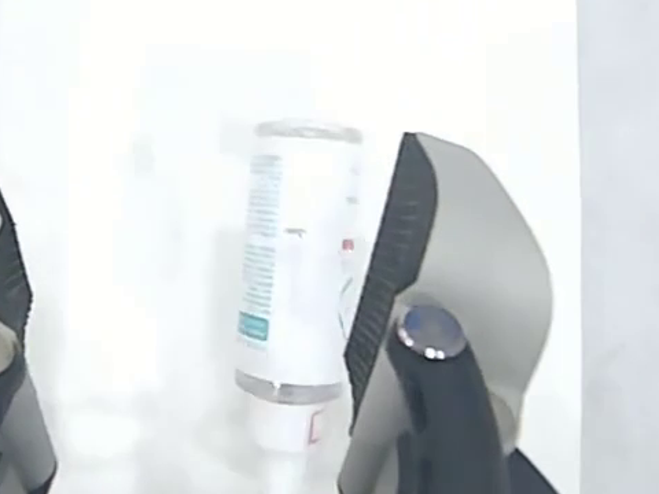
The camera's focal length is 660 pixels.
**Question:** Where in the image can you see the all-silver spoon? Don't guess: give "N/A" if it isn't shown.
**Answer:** N/A

